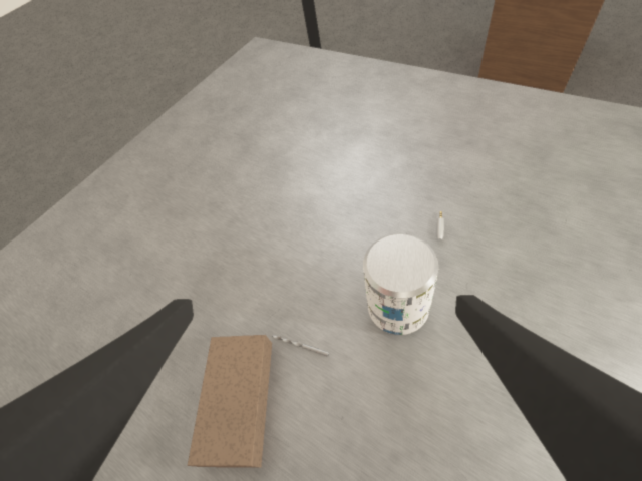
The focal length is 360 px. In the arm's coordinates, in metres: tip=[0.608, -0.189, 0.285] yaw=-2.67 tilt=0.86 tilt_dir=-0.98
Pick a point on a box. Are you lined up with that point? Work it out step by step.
Box: at (233, 403)
Where the gripper would land if it went straight down: (366, 422)
Offset right in the image ≈ -0.138 m
Offset up in the image ≈ 0.019 m
Image right, in the arm's axes = (cos(yaw), sin(yaw)) = (cos(-2.67), sin(-2.67)) = (-0.891, -0.454)
Image up, in the arm's axes = (-sin(yaw), cos(yaw)) = (0.454, -0.891)
Move = offset right × image right + offset up × image up = -0.138 × (-0.891, -0.454) + 0.019 × (0.454, -0.891) = (0.132, 0.046) m
New position = tip + move = (0.608, -0.189) + (0.132, 0.046) = (0.740, -0.143) m
Length of the move = √(0.132² + 0.046²) = 0.140 m
Lined up (within 0.02 m)? 0.140 ≥ 0.02, so no
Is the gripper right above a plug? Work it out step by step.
Plug: at (440, 227)
Where the gripper would land if it went straight down: (366, 422)
Offset right in the image ≈ 0.121 m
Offset up in the image ≈ 0.233 m
Image right, in the arm's axes = (cos(yaw), sin(yaw)) = (cos(-2.67), sin(-2.67)) = (-0.891, -0.454)
Image up, in the arm's axes = (-sin(yaw), cos(yaw)) = (0.454, -0.891)
Move = offset right × image right + offset up × image up = 0.121 × (-0.891, -0.454) + 0.233 × (0.454, -0.891) = (-0.002, -0.263) m
New position = tip + move = (0.608, -0.189) + (-0.002, -0.263) = (0.606, -0.452) m
Length of the move = √((-0.002)² + (-0.263)²) = 0.263 m
Lined up (within 0.02 m)? 0.263 ≥ 0.02, so no
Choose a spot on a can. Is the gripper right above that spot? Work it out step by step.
Can: at (399, 282)
Where the gripper would land if it went straight down: (366, 422)
Offset right in the image ≈ 0.046 m
Offset up in the image ≈ 0.106 m
Image right, in the arm's axes = (cos(yaw), sin(yaw)) = (cos(-2.67), sin(-2.67)) = (-0.891, -0.454)
Image up, in the arm's axes = (-sin(yaw), cos(yaw)) = (0.454, -0.891)
Move = offset right × image right + offset up × image up = 0.046 × (-0.891, -0.454) + 0.106 × (0.454, -0.891) = (0.007, -0.115) m
New position = tip + move = (0.608, -0.189) + (0.007, -0.115) = (0.615, -0.304) m
Length of the move = √(0.007² + (-0.115)²) = 0.115 m
Lined up (within 0.02 m)? 0.115 ≥ 0.02, so no
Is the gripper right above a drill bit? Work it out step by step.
Drill bit: at (303, 346)
Where the gripper would land if it went straight down: (366, 422)
Offset right in the image ≈ -0.068 m
Offset up in the image ≈ 0.084 m
Image right, in the arm's axes = (cos(yaw), sin(yaw)) = (cos(-2.67), sin(-2.67)) = (-0.891, -0.454)
Image up, in the arm's axes = (-sin(yaw), cos(yaw)) = (0.454, -0.891)
Move = offset right × image right + offset up × image up = -0.068 × (-0.891, -0.454) + 0.084 × (0.454, -0.891) = (0.099, -0.044) m
New position = tip + move = (0.608, -0.189) + (0.099, -0.044) = (0.707, -0.233) m
Length of the move = √(0.099² + (-0.044)²) = 0.108 m
Lined up (within 0.02 m)? 0.108 ≥ 0.02, so no
